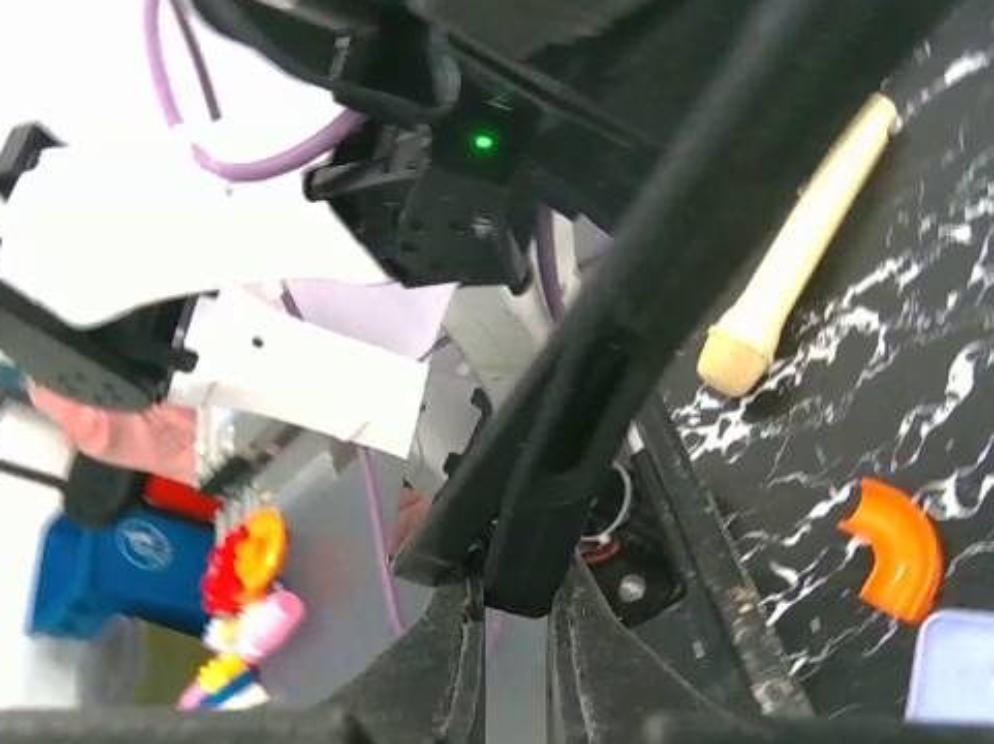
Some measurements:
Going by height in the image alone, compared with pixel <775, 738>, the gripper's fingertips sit higher.
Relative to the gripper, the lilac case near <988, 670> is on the right.
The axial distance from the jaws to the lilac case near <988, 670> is 11 cm.
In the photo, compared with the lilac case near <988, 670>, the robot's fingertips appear higher.
